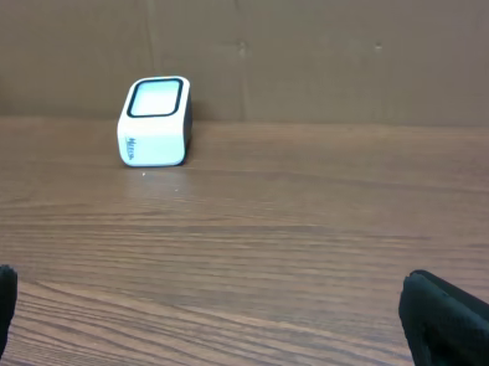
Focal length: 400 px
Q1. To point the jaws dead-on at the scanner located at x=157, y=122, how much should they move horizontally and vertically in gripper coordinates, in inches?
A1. Left: 2.8 inches / down: 4.9 inches.

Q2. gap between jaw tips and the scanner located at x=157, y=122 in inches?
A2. 17.3 inches.

